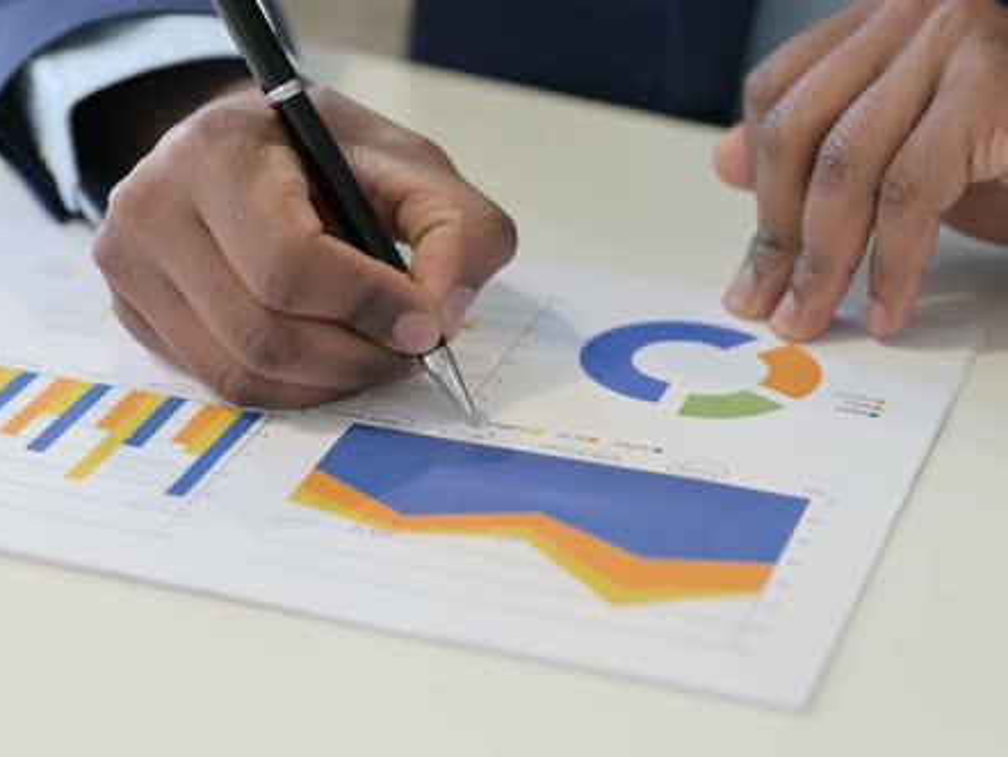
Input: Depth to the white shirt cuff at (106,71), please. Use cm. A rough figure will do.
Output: approx. 72 cm
